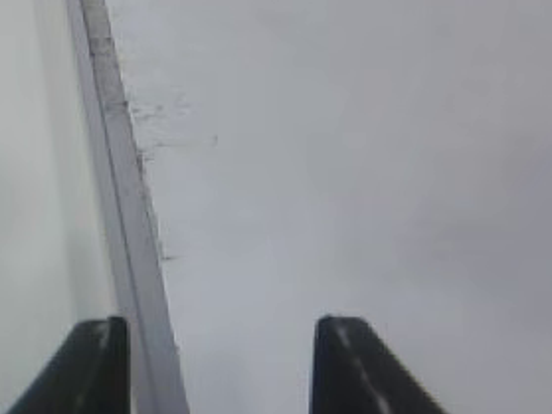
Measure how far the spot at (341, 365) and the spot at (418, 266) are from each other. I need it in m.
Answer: The actual distance between the spot at (341, 365) and the spot at (418, 266) is close to 0.258 m.
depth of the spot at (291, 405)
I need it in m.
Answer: The spot at (291, 405) has a depth from the camera of 0.325 m.
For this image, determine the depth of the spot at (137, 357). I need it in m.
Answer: The spot at (137, 357) sits 0.331 m from the camera.
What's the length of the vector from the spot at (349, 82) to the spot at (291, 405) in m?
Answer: Measured in 3D, the distance from the spot at (349, 82) to the spot at (291, 405) is 0.146 m.
